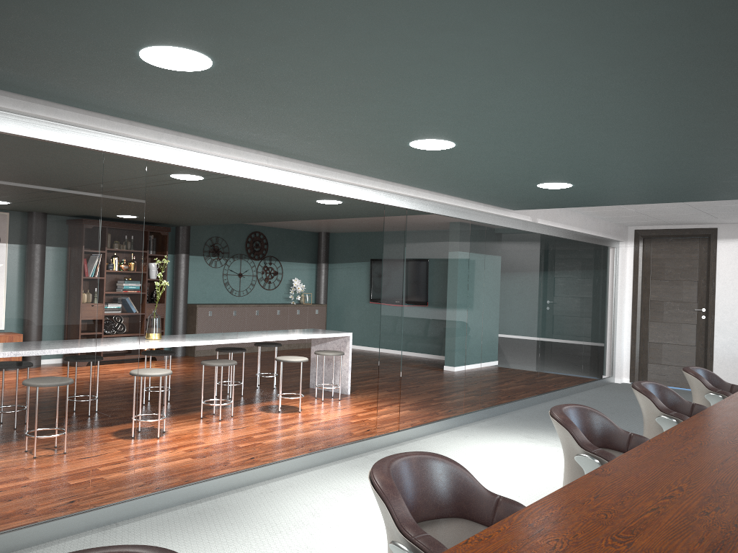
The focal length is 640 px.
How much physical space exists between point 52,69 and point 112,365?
1.50 metres

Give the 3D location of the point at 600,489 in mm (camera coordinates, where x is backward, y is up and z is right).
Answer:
(-1831, -610, 664)

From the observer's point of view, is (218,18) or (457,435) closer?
(218,18)

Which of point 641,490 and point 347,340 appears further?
point 347,340

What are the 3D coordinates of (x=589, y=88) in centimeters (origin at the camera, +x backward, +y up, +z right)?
(-239, 71, 82)

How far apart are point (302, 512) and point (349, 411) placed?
2.77 metres

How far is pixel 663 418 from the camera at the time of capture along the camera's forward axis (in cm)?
335

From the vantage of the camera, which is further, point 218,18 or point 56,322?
point 56,322

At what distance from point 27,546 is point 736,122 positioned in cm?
371

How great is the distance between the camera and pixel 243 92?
103 inches

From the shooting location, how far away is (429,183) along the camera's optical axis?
4.78m

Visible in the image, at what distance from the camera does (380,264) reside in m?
11.7

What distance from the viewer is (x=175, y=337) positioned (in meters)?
5.92

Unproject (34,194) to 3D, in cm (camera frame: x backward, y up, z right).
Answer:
(-294, 38, -154)

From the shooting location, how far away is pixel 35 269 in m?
2.95

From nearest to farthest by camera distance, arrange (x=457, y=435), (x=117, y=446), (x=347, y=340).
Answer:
(x=117, y=446) → (x=457, y=435) → (x=347, y=340)

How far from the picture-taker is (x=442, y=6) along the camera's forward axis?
174 cm

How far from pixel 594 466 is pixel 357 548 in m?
1.23

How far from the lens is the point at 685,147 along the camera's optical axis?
3317mm

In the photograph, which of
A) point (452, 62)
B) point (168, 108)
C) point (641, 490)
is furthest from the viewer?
point (168, 108)

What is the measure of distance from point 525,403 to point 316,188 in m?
3.76

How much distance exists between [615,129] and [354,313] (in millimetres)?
9416

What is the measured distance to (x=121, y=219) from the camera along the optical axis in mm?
3274
